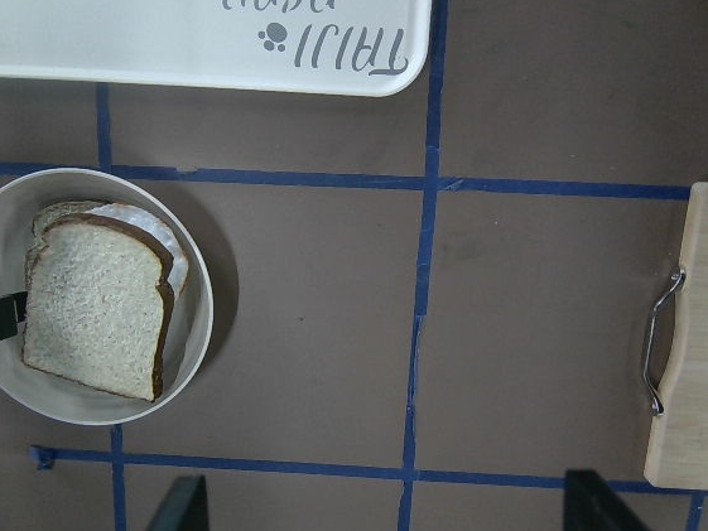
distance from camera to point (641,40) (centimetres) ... 41.6
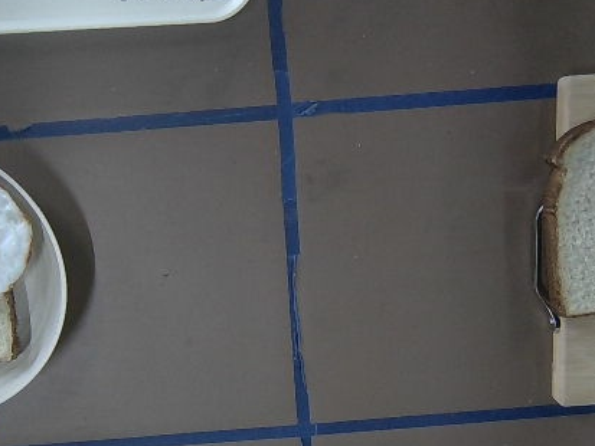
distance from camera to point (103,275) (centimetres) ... 48.0
